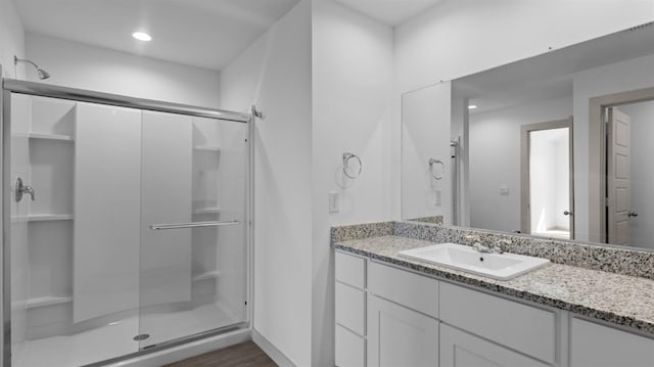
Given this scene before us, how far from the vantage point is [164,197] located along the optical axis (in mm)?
2545

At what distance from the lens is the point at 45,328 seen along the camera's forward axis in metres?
2.41

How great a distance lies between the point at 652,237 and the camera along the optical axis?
1.41 metres

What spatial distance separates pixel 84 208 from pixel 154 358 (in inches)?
49.5

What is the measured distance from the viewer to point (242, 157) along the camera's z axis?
280cm

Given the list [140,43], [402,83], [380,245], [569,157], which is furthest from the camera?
[140,43]

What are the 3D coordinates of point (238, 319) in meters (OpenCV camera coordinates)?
(-0.74, 1.14, 2.76)

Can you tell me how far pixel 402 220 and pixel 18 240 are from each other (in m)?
2.58

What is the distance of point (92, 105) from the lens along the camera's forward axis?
255 cm

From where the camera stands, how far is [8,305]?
193 cm

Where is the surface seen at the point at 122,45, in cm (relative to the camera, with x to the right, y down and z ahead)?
(-187, -126, 300)

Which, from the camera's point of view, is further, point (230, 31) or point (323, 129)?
point (230, 31)

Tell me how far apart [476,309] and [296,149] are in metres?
1.41

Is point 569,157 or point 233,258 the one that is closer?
point 569,157

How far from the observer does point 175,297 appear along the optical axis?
2.62 meters

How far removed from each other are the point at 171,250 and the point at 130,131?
3.27ft

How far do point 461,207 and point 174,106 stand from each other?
7.16 feet

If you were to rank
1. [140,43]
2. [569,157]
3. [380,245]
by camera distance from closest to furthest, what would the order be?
1. [569,157]
2. [380,245]
3. [140,43]

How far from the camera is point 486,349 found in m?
1.32

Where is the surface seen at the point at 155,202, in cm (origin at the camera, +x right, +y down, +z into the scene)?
(-131, 15, 252)

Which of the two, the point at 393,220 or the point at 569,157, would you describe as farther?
the point at 393,220

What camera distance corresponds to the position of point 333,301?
2.16 metres

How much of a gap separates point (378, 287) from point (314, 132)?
1.00m
